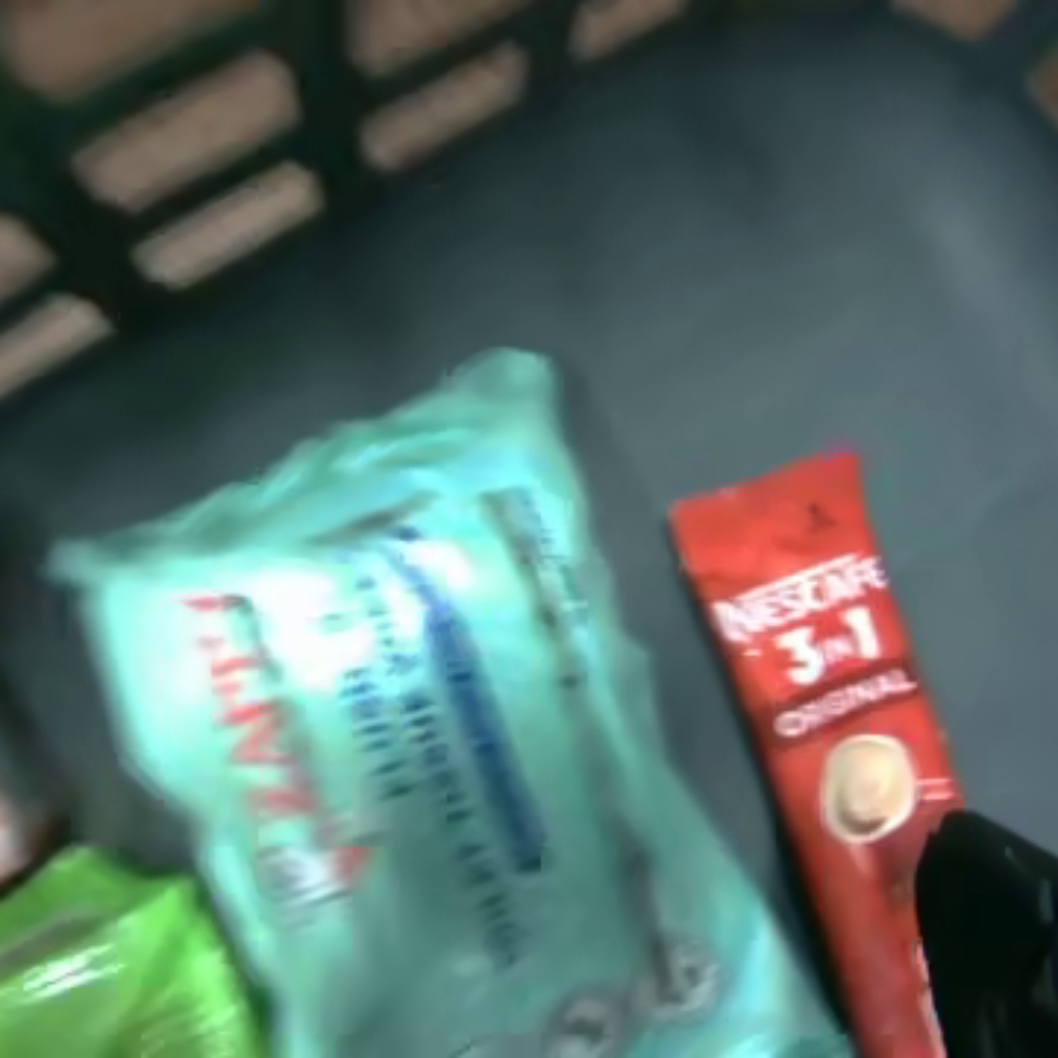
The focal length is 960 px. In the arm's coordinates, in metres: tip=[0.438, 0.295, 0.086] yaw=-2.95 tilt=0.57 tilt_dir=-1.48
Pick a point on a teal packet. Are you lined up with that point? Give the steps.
Teal packet: pixel (371, 659)
Where the gripper would land: (425, 808)
Gap right in the picture ≈ -0.007 m
Gap up in the picture ≈ 0.020 m
Picture right, in the arm's axes = (cos(yaw), sin(yaw)) = (cos(-2.95), sin(-2.95)) = (-0.982, -0.190)
Picture up, in the arm's axes = (-sin(yaw), cos(yaw)) = (0.190, -0.982)
Move = gap right × picture right + gap up × picture up = -0.007 × (-0.982, -0.190) + 0.020 × (0.190, -0.982) = (0.011, -0.018) m
New position = tip + move = (0.438, 0.295) + (0.011, -0.018) = (0.449, 0.277) m
Distance to move = √(0.011² + (-0.018)²) = 0.021 m
Lined up (within 0.02 m)? 0.021 ≥ 0.02, so no
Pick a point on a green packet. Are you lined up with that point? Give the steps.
Green packet: pixel (98, 971)
Where the gripper would land: (425, 808)
Gap right in the picture ≈ -0.046 m
Gap up in the picture ≈ -0.026 m
Picture right, in the arm's axes = (cos(yaw), sin(yaw)) = (cos(-2.95), sin(-2.95)) = (-0.982, -0.190)
Picture up, in the arm's axes = (-sin(yaw), cos(yaw)) = (0.190, -0.982)
Move = gap right × picture right + gap up × picture up = -0.046 × (-0.982, -0.190) + (-0.026) × (0.190, -0.982) = (0.040, 0.034) m
New position = tip + move = (0.438, 0.295) + (0.040, 0.034) = (0.478, 0.329) m
Distance to move = √(0.040² + 0.034²) = 0.052 m
Lined up (within 0.02 m)? 0.052 ≥ 0.02, so no
